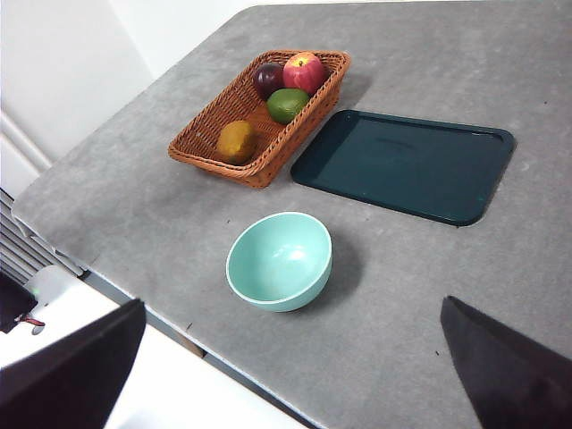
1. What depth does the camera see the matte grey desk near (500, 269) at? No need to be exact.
41 centimeters from the camera.
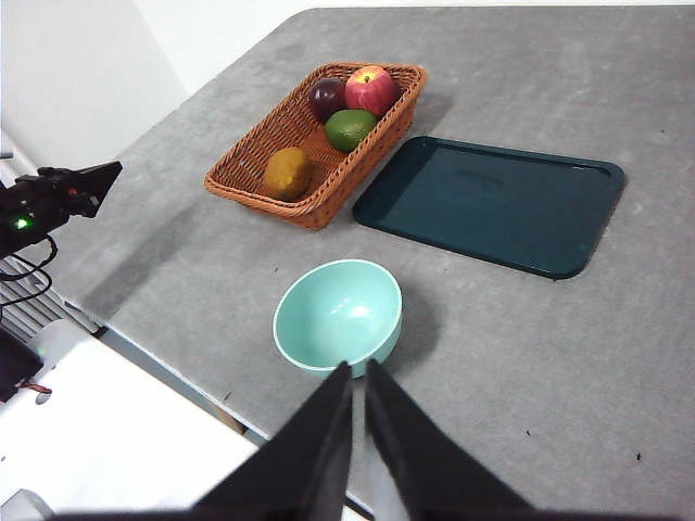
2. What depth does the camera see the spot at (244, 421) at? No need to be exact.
45 centimeters from the camera.
